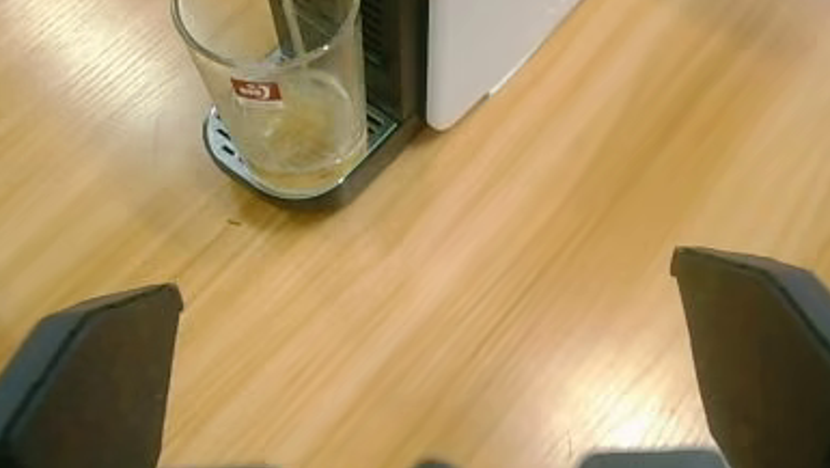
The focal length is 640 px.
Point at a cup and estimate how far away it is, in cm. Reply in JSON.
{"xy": [266, 1], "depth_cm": 29.8}
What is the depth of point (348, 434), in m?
0.293
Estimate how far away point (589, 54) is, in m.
0.380
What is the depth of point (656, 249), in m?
0.332
